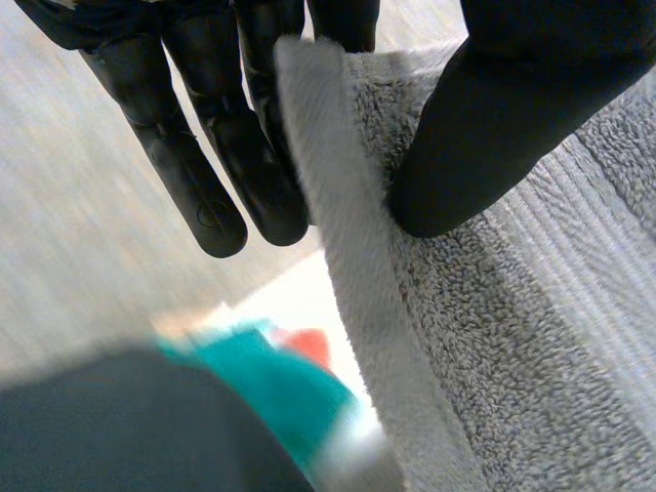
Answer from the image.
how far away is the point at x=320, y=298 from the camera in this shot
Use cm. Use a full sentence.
From the viewpoint of this photo, the point at x=320, y=298 is 50.6 cm away.

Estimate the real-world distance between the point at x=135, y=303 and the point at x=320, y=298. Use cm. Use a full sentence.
The point at x=135, y=303 and the point at x=320, y=298 sit about 24.8 cm from each other.

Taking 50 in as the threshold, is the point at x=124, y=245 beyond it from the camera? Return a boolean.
false

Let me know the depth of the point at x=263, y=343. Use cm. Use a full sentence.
From the lens, the point at x=263, y=343 is about 33.9 cm away.

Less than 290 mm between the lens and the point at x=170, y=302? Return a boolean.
false

